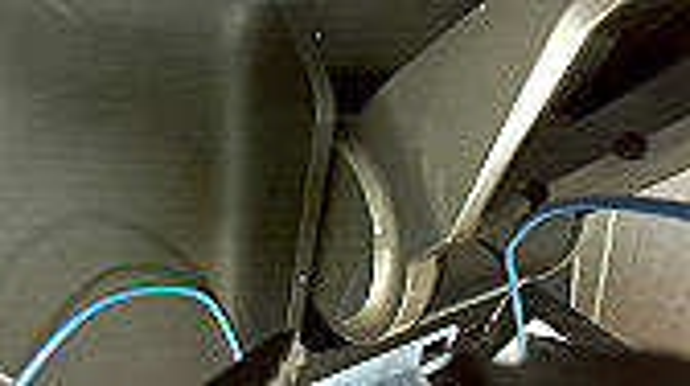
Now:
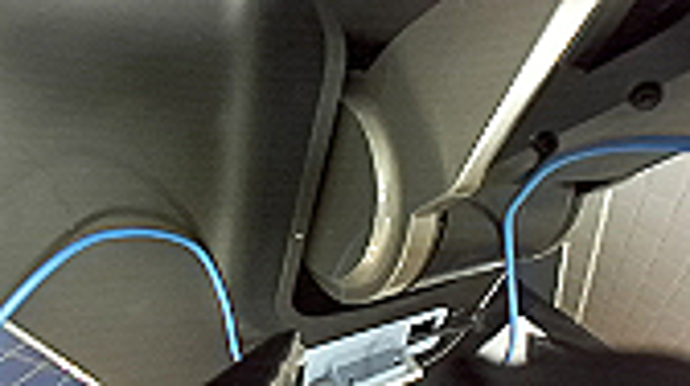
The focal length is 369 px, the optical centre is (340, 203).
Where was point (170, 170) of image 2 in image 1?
[171, 224]
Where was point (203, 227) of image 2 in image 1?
[209, 277]
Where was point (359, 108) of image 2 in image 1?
[350, 153]
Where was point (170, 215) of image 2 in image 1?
[175, 268]
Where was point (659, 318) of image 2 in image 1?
[678, 308]
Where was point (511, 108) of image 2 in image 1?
[498, 160]
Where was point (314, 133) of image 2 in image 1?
[309, 180]
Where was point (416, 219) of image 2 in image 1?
[416, 264]
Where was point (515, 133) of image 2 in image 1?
[505, 180]
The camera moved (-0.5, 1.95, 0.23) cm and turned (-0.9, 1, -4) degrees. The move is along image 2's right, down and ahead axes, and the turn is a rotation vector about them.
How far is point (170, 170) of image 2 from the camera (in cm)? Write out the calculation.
Match in image 1: (171, 224)
Lens distortion: small
Without the rotation = (171, 224) rotated by (0.9, -1, 4) degrees = (162, 206)
Disparity in y = 206 − 170 = 36 px
Pixels from centre = 206 − 203 = 3 px
Depth = (focal length × move down − pixels from centre × move ahead) ÷ disparity = (369 × 1.95 − 3 × 0.23) ÷ 36 = (719.55 − 0.69) ÷ 36 = 718.86 ÷ 36 = 20.0 cm
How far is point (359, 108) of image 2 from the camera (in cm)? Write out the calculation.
Match in image 1: (350, 153)
Lens distortion: small
Without the rotation = (350, 153) rotated by (0.9, -1, 4) degrees = (347, 148)
Disparity in y = 148 − 108 = 40 px
Pixels from centre = 148 − 203 = -55 px
Depth = (focal length × move down − pixels from centre × move ahead) ÷ disparity = (369 × 1.95 − (-55) × 0.23) ÷ 40 = (719.55 − (-12.65)) ÷ 40 = 732.2 ÷ 40 = 18.3 cm
